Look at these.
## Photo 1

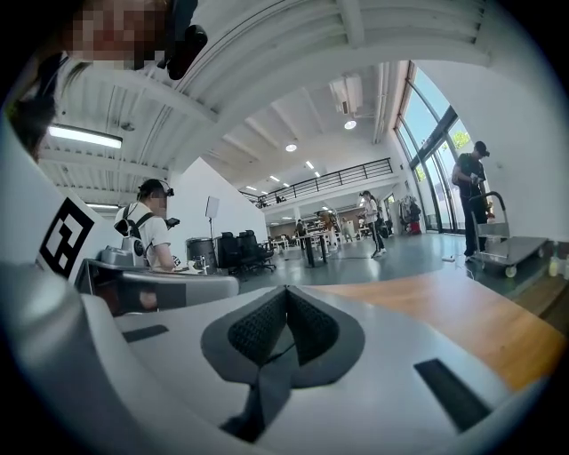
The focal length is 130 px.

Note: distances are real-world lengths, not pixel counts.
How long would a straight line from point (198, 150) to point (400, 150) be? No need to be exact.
6.5 m
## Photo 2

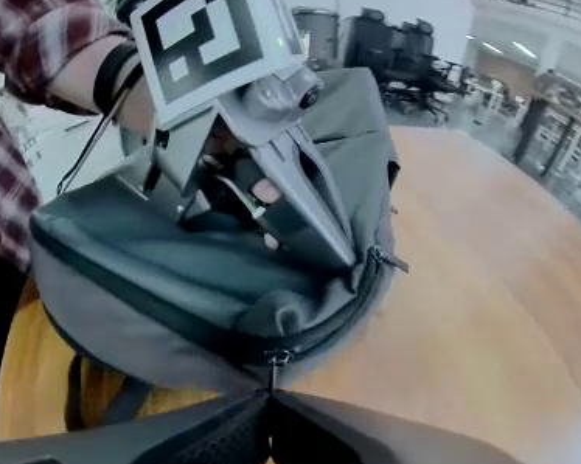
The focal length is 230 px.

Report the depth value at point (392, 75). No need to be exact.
2.4 m
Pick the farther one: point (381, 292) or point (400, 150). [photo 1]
point (400, 150)
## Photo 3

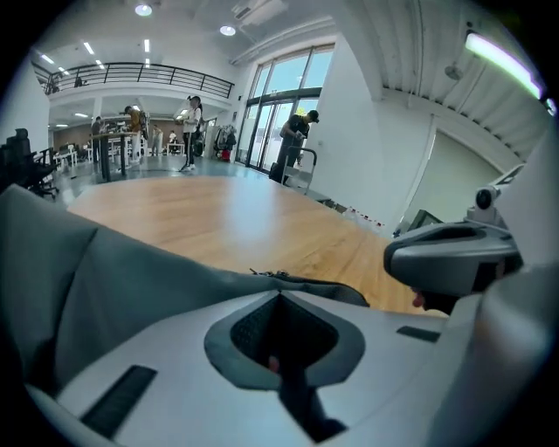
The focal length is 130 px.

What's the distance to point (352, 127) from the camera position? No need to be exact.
2.0 m
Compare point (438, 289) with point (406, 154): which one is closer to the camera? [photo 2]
point (438, 289)
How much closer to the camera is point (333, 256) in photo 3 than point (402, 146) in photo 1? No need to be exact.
3.6 m
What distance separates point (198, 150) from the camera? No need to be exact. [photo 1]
1.8 m
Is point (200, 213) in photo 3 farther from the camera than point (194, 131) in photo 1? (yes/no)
no
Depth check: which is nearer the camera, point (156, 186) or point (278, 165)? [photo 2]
point (278, 165)
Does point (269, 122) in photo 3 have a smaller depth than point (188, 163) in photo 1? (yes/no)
no
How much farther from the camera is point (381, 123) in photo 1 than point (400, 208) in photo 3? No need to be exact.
2.2 m
